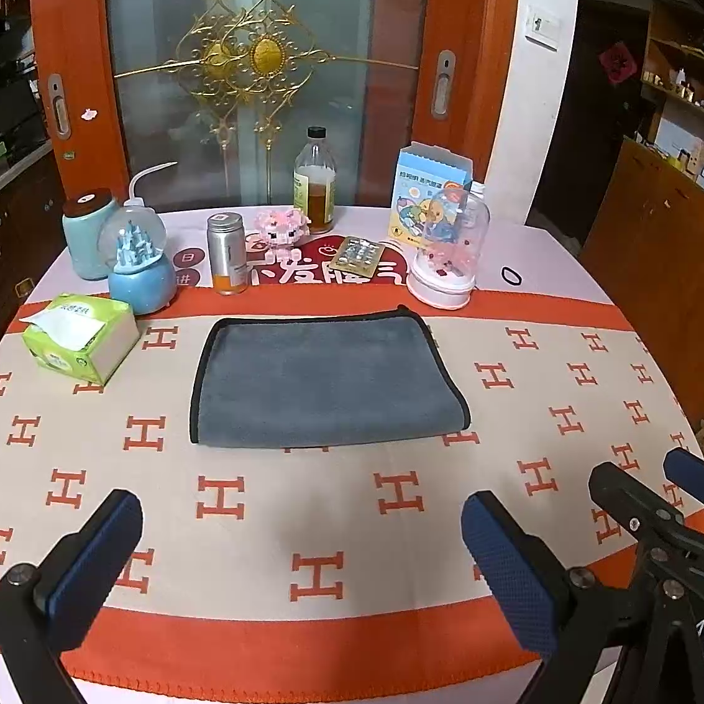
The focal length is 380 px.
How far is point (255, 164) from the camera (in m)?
0.73
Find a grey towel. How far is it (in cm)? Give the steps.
Position in the image: (328, 378)
Edges: (192, 388), (448, 372)
Apparent size = √((448 - 192)² + (388 - 372)²) = 256 px
Actual size ≈ 29.7 cm
Depth = focal length × actual size / apparent size = 380 × 29.7 / 256 = 44.1 cm
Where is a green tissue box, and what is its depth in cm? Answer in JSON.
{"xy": [82, 337], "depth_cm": 39.8}
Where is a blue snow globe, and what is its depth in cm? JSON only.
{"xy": [138, 263], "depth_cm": 46.9}
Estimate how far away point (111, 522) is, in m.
0.09
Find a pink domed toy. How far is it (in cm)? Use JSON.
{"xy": [445, 257], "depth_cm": 49.6}
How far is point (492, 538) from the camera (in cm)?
9.1
